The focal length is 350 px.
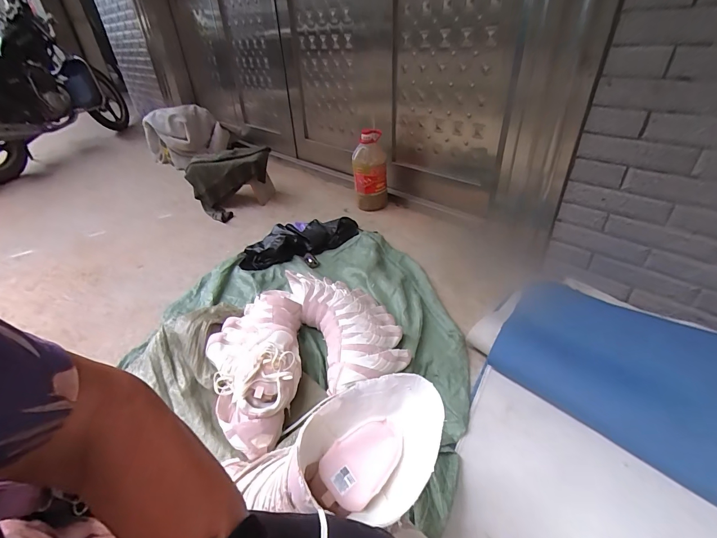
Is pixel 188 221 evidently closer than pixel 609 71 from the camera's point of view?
No

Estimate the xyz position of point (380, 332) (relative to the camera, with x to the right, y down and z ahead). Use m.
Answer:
(0.055, 0.162, 0.881)

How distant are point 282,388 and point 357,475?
0.338 meters

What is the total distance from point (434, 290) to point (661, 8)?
33.36 inches

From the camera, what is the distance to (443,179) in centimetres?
161.6

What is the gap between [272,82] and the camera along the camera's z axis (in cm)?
220.4

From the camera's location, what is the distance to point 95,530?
0.293 m

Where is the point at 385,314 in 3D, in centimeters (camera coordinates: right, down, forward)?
(7.4, 12.5, 96.0)

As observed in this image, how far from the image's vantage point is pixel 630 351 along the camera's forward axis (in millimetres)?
872

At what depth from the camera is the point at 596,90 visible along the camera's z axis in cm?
87.9

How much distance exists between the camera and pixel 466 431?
0.760m

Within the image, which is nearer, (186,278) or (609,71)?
(609,71)

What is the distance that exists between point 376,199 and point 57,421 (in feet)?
4.814

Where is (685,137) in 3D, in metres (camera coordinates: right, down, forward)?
(0.745, -0.300, 0.792)

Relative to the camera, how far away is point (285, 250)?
131.8 centimetres

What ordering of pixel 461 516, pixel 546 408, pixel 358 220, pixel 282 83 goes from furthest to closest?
pixel 282 83, pixel 358 220, pixel 546 408, pixel 461 516

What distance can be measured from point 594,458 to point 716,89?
0.813 m

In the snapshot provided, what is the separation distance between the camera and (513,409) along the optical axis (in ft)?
2.593

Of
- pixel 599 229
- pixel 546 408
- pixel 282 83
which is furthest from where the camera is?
pixel 282 83

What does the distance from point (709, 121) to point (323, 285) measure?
0.981m

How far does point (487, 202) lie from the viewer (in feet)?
5.053

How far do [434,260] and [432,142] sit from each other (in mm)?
535
